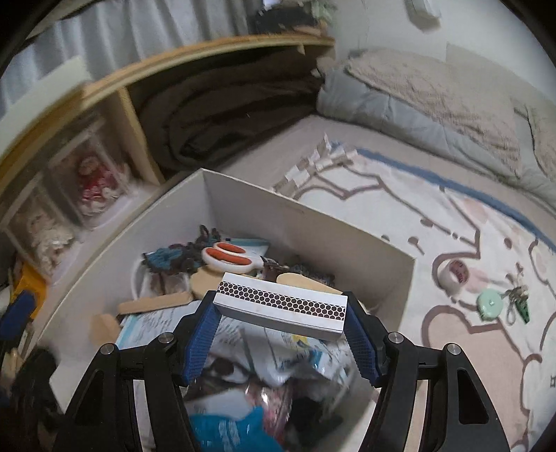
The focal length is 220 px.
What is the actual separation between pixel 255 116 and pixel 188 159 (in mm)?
208

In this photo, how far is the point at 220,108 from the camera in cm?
38.0

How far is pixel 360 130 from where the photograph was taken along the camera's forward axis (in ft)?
1.995

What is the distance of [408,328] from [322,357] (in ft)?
0.462

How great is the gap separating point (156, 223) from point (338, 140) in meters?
0.515

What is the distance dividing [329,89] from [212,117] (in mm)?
425

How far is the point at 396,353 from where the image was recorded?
6.1 centimetres

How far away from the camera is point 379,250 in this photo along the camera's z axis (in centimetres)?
17.9

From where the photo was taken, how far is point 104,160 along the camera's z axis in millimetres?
338

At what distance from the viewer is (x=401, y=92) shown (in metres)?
0.497

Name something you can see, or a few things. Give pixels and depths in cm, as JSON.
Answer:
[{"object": "patterned blanket", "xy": [401, 201], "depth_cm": 35.5}, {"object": "white storage box", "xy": [314, 222], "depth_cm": 21.0}, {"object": "large white matchbox", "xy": [280, 305], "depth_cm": 9.6}]

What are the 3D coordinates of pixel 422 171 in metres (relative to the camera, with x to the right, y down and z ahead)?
(0.320, -0.128, 0.395)

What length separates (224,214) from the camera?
292 mm

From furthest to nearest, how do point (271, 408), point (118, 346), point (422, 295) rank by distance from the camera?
point (422, 295) → point (118, 346) → point (271, 408)

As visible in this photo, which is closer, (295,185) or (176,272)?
(176,272)

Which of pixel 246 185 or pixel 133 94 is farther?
pixel 133 94

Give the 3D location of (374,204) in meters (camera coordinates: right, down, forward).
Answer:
(0.172, -0.041, 0.363)

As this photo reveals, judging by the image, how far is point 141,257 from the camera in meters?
0.217
